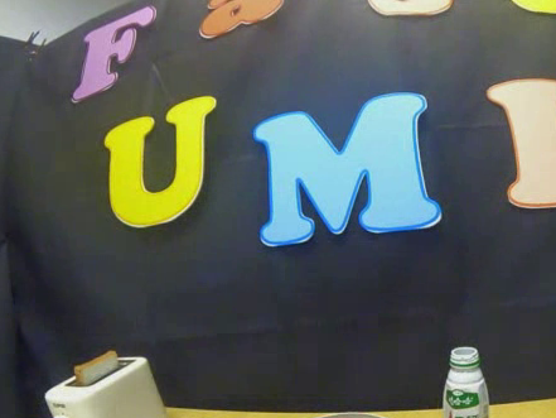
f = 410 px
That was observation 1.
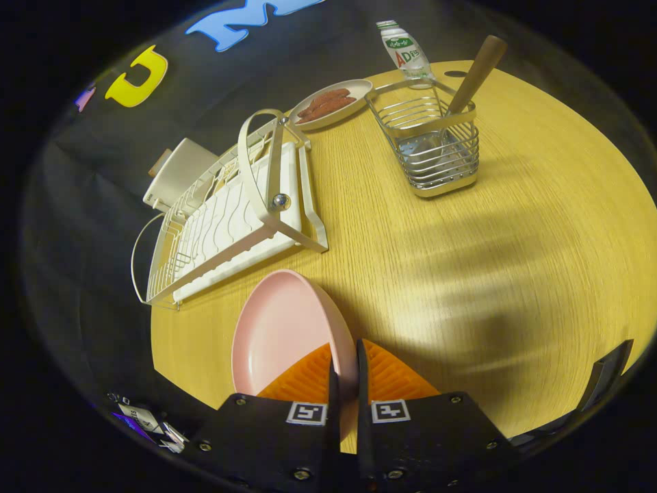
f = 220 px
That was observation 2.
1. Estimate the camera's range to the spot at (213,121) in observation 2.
0.533 m
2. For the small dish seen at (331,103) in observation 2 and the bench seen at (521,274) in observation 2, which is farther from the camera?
The small dish
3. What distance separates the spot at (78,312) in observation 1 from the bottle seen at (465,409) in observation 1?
0.911 m
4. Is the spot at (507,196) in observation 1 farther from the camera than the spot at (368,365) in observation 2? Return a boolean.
True
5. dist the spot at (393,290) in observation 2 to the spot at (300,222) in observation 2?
0.132 m
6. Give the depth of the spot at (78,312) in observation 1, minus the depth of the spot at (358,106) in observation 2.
0.616 m
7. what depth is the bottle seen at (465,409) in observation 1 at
0.405 m
